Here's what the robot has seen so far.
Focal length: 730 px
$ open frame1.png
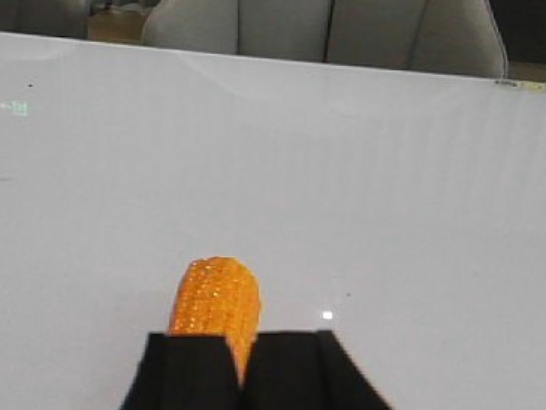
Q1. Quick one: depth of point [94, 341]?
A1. ~394 millimeters

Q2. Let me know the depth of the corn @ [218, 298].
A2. ~369 millimeters

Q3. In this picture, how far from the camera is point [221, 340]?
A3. ~111 millimeters

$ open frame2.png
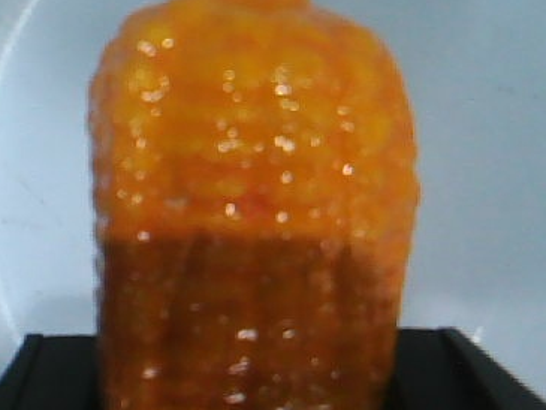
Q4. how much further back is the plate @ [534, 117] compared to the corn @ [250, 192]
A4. ~51 millimeters

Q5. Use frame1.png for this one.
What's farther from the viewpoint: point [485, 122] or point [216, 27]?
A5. point [216, 27]

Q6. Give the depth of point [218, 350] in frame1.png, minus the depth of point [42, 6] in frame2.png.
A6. -42 millimeters

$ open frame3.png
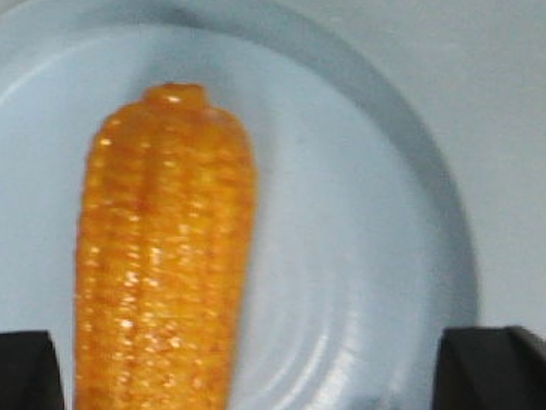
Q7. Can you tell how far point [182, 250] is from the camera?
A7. ~181 millimeters

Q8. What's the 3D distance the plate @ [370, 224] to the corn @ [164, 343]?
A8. ~68 millimeters

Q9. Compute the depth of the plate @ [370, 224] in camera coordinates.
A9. ~212 millimeters

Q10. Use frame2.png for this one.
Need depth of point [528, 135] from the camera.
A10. ~139 millimeters

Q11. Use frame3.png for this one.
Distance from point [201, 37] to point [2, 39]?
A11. ~57 millimeters

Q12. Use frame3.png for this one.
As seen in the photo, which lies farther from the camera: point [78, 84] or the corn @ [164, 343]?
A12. point [78, 84]

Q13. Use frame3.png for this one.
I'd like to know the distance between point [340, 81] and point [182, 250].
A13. ~66 millimeters

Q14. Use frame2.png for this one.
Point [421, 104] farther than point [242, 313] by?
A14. ~52 millimeters

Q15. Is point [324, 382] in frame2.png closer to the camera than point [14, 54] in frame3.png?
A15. yes

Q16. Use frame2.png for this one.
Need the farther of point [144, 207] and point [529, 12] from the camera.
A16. point [529, 12]

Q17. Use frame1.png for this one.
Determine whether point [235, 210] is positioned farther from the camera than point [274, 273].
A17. yes

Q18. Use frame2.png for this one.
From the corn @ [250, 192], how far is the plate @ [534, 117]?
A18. ~73 millimeters

